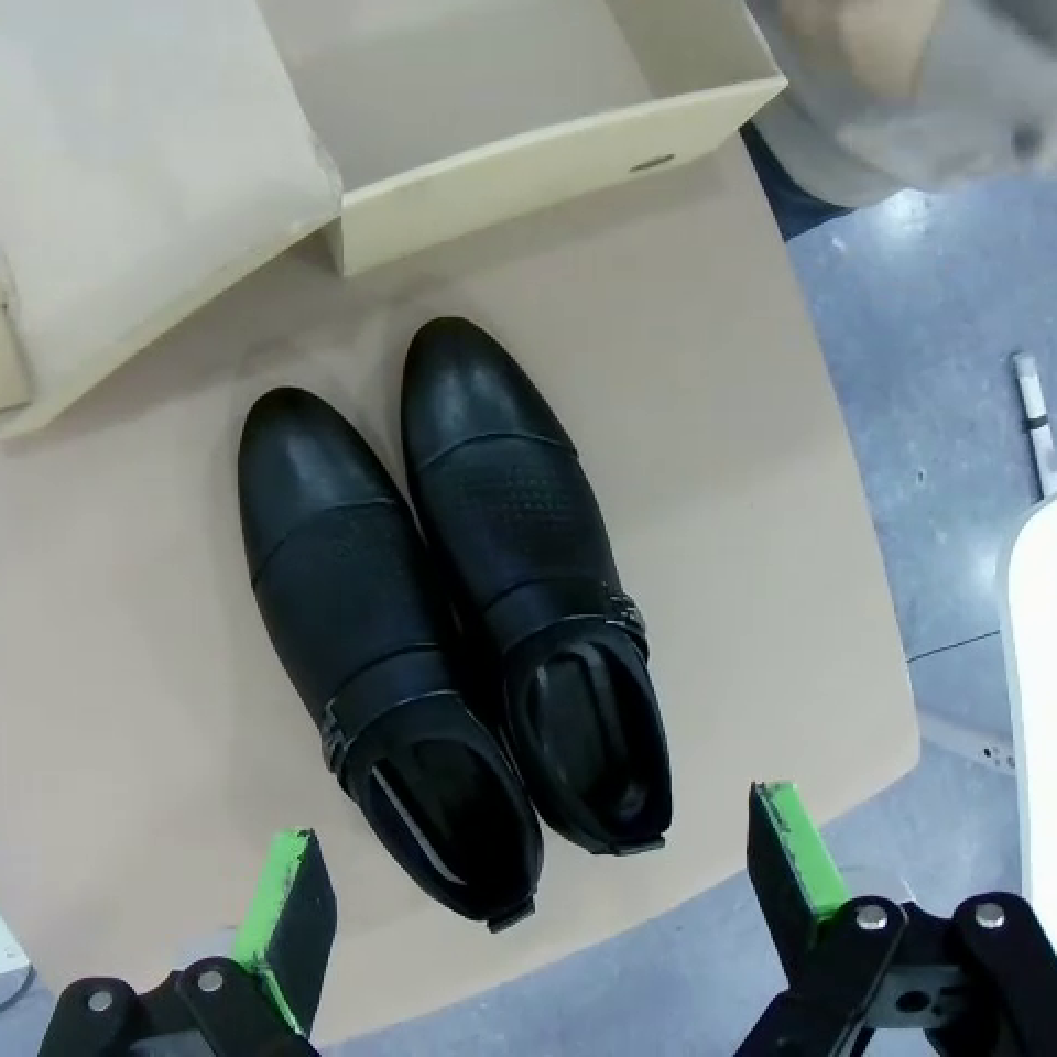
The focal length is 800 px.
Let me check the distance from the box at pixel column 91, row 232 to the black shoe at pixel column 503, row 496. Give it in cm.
Roughly 24.8 cm in a straight line.

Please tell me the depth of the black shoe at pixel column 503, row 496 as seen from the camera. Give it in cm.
36.1 cm or so.

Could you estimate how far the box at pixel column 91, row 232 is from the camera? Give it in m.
Roughly 0.335 m.

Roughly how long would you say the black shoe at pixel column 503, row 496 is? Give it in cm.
around 26.6 cm

